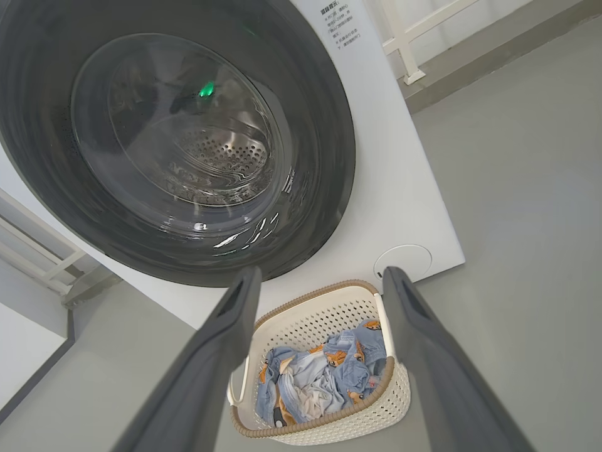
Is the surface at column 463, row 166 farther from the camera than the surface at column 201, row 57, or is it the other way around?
surface at column 463, row 166

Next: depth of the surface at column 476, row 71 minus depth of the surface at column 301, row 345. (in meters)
0.394

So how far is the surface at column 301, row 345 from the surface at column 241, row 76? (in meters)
0.487

